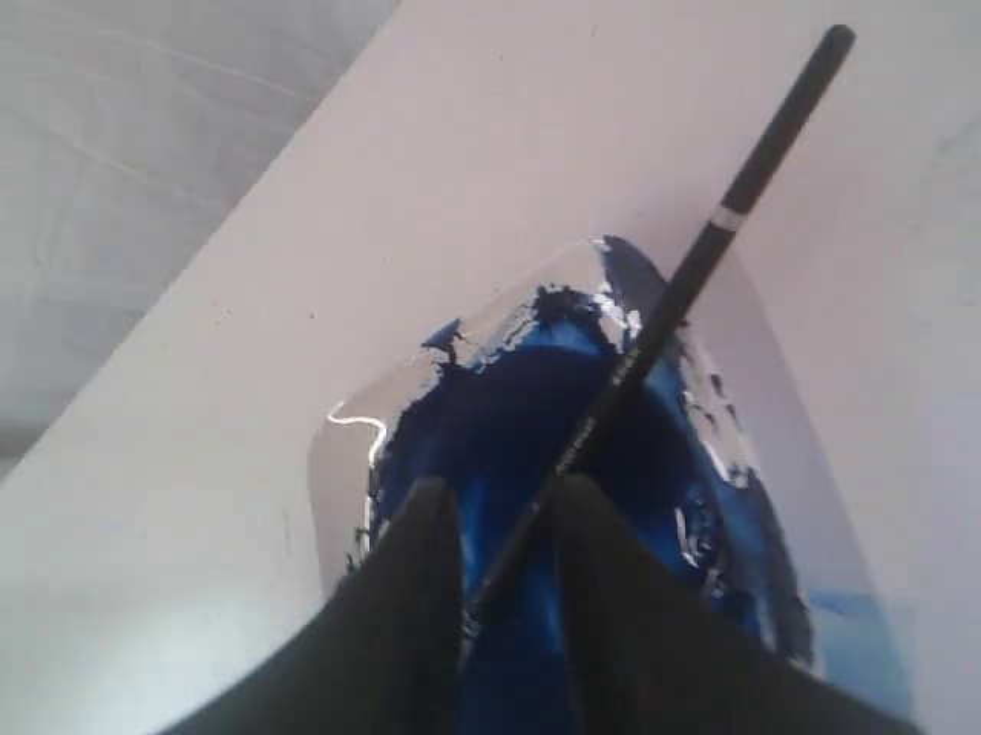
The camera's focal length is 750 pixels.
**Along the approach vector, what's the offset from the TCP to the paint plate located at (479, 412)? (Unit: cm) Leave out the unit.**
20.5

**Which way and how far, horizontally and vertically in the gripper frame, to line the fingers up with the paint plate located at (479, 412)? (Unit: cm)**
0.4 left, then 7.9 down

